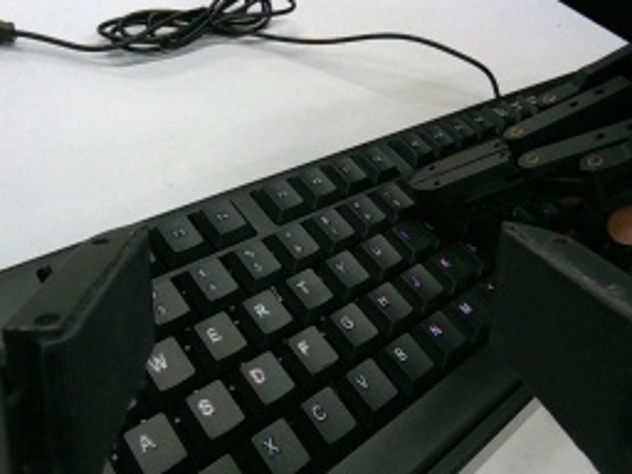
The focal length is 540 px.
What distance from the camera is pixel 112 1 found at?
322mm

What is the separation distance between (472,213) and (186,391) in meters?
0.134

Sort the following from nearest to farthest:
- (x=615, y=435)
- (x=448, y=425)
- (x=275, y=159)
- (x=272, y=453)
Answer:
(x=615, y=435)
(x=272, y=453)
(x=448, y=425)
(x=275, y=159)

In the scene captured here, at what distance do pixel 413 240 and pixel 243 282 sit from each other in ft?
0.246

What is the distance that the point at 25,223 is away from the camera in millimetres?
198

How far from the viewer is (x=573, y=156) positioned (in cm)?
19.6

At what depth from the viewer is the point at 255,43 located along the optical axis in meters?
0.337

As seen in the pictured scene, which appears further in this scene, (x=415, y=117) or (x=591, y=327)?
(x=415, y=117)

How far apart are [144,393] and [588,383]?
0.115m

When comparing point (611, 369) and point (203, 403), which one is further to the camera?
point (203, 403)

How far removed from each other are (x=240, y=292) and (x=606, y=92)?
0.161 metres

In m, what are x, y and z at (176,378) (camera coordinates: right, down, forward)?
(-0.040, 0.041, 0.154)

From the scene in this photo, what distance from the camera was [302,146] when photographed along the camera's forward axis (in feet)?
0.911

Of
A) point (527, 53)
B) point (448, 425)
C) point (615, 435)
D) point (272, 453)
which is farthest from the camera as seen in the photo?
point (527, 53)

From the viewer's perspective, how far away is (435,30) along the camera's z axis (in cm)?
42.1

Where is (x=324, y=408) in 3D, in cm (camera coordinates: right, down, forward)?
(0.2, 5.1, 16.3)

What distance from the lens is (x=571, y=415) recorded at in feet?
0.281

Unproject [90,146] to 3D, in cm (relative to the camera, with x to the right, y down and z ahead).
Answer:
(-10.2, -4.1, 23.4)

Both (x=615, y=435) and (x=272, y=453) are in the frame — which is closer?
(x=615, y=435)

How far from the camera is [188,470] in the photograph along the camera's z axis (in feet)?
0.472

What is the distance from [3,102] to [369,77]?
0.212 meters

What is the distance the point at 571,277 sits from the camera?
8.4 cm

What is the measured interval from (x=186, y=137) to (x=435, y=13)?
0.285 metres
